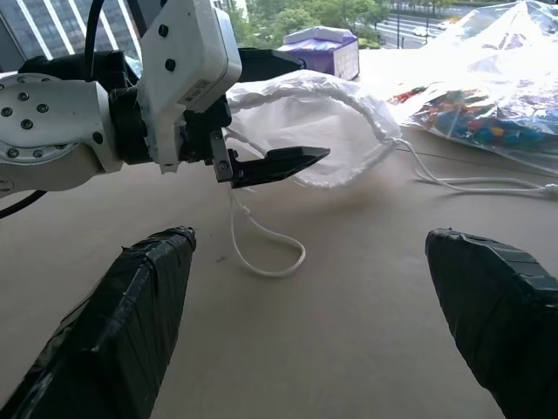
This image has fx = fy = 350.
The scene depth at point [89, 55] is 20.9 centimetres.
Looking at point [171, 348] and point [309, 51], what sits nearer the lens is point [171, 348].
Straight-line distance, point [368, 275] to point [89, 55]: 21.9 centimetres.
The distance from the camera to point [331, 230] is 25.5 centimetres.
Relative to the camera, point [230, 55] sits at a depth of 16.5 centimetres.
From where the picture was taken, point [46, 353] is about 5.4 centimetres away.
